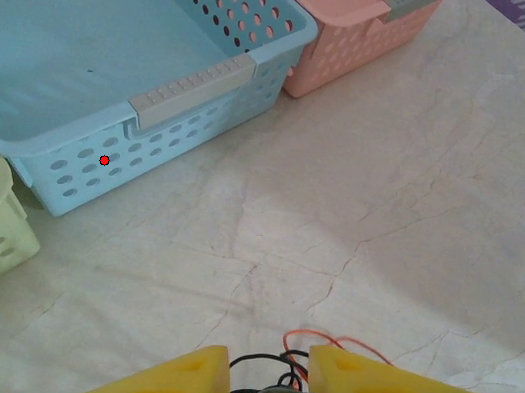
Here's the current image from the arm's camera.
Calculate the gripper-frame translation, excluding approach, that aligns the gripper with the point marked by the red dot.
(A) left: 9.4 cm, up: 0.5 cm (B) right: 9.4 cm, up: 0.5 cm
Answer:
(A)
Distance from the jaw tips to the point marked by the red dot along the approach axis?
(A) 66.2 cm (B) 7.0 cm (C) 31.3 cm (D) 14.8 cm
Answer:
(D)
